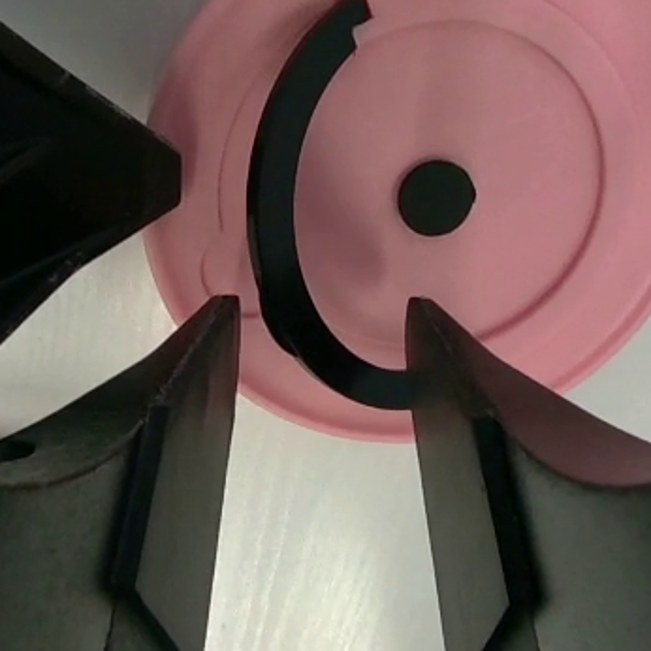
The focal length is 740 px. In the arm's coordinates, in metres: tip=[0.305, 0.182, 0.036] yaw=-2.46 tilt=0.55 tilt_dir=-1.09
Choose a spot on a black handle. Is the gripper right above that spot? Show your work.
Black handle: pixel (271, 192)
Where the gripper would land: (320, 314)
Offset right in the image ≈ -0.009 m
Offset up in the image ≈ 0.025 m
Image right, in the arm's axes = (cos(yaw), sin(yaw)) = (cos(-2.46), sin(-2.46)) = (-0.777, -0.630)
Image up, in the arm's axes = (-sin(yaw), cos(yaw)) = (0.630, -0.777)
Move = offset right × image right + offset up × image up = -0.009 × (-0.777, -0.630) + 0.025 × (0.630, -0.777) = (0.023, -0.014) m
Goal = tip + move = (0.305, 0.182) + (0.023, -0.014) = (0.328, 0.168) m
Distance to move = √(0.023² + (-0.014)²) = 0.027 m
Lined up (within 0.02 m)? 0.027 ≥ 0.02, so no
